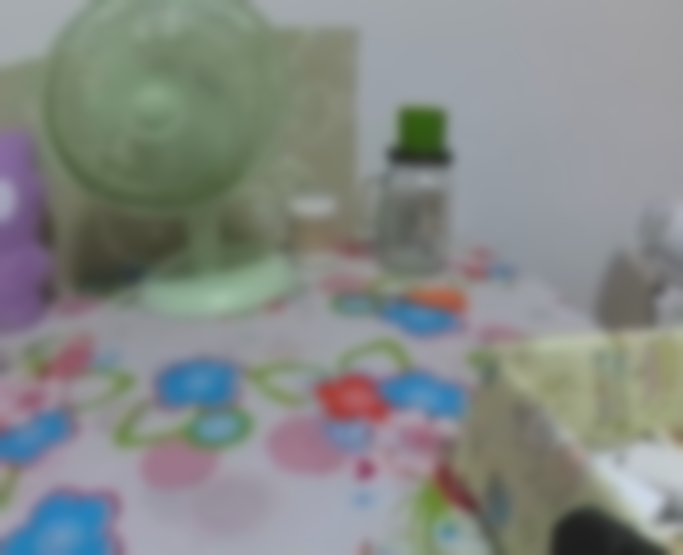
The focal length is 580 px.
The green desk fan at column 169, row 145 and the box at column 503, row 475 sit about 359 mm from each other.
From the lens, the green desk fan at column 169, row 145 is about 459 mm away.
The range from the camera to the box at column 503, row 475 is 274 mm.
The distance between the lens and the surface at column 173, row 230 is 699 mm.
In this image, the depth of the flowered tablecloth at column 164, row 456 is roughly 361 mm.
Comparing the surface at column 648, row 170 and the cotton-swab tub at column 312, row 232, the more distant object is the surface at column 648, row 170.
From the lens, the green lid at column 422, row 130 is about 606 mm away.
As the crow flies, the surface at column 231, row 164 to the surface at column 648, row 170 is 709 mm.
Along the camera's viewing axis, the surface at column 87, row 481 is 338 mm out.
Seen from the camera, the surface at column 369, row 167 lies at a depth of 748 mm.
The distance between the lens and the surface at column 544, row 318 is 562 mm.
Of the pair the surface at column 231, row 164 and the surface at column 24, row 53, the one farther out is the surface at column 24, row 53.
